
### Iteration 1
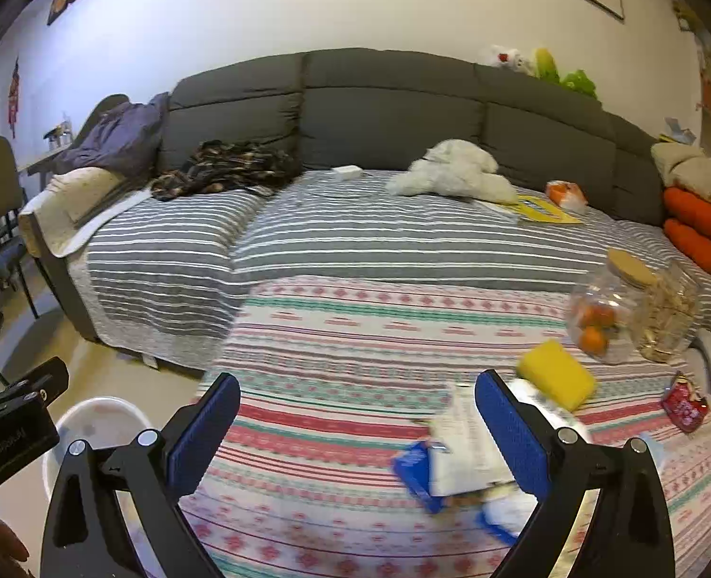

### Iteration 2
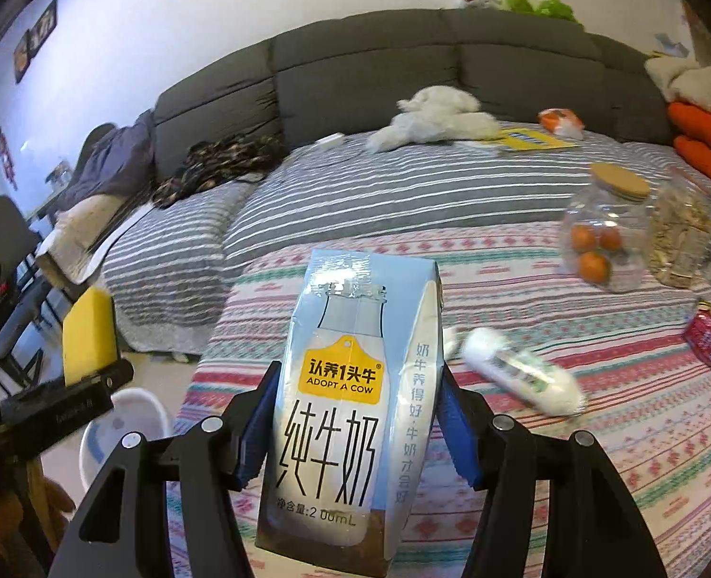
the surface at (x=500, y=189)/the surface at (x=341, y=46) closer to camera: The surface at (x=500, y=189).
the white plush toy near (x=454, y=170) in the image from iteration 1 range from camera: 55.1 centimeters.
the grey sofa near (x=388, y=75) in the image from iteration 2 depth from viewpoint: 69.1 centimeters.
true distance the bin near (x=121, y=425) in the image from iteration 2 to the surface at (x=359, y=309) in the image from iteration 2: 45.9 centimeters.
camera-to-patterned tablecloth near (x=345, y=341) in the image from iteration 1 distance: 33.0 centimeters.
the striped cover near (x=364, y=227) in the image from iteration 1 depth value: 45.8 centimeters.
